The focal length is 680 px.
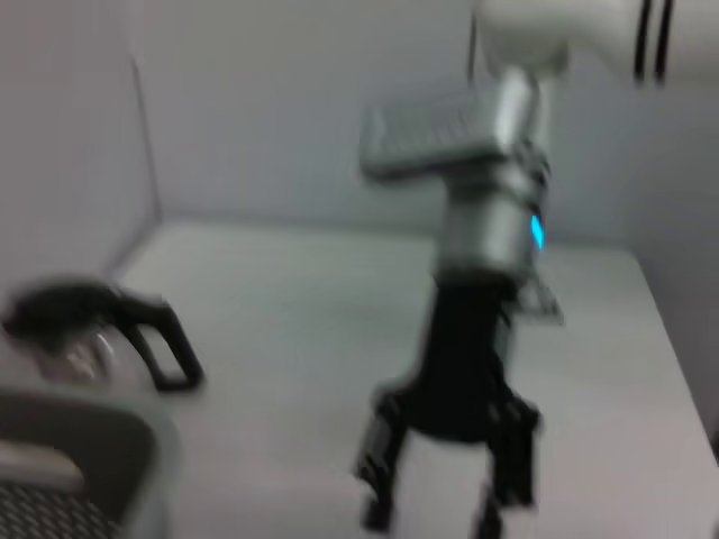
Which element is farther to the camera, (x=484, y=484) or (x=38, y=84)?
(x=38, y=84)

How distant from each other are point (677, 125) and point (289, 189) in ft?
1.450

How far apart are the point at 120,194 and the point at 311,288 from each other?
0.846ft

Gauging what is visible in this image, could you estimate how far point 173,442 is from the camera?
0.282 meters

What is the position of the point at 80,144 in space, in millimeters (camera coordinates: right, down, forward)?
(-274, -131, 698)

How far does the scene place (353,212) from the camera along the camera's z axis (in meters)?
0.849

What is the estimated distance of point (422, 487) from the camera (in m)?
0.493

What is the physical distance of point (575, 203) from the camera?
79.9 centimetres

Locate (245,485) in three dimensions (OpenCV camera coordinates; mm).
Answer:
(-77, 153, 496)

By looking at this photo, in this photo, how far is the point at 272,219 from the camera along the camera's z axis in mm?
860

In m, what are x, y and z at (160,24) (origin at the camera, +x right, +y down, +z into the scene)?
(-0.212, -0.277, 0.764)

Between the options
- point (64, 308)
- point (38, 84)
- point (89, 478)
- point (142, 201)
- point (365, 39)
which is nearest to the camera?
point (89, 478)

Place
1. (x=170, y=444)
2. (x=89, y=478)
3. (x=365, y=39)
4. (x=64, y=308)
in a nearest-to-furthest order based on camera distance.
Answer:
(x=170, y=444) < (x=89, y=478) < (x=64, y=308) < (x=365, y=39)

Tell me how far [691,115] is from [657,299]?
9.22 inches

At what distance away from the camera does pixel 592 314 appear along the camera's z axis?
67.3cm

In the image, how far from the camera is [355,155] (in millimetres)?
810

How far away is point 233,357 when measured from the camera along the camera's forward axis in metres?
0.619

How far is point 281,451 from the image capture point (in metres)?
0.522

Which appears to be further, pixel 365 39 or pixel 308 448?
pixel 365 39

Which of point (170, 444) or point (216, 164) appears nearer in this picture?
point (170, 444)

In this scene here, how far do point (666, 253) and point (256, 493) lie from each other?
57.2 centimetres

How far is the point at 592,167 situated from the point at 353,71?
289mm

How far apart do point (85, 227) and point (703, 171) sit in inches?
26.23
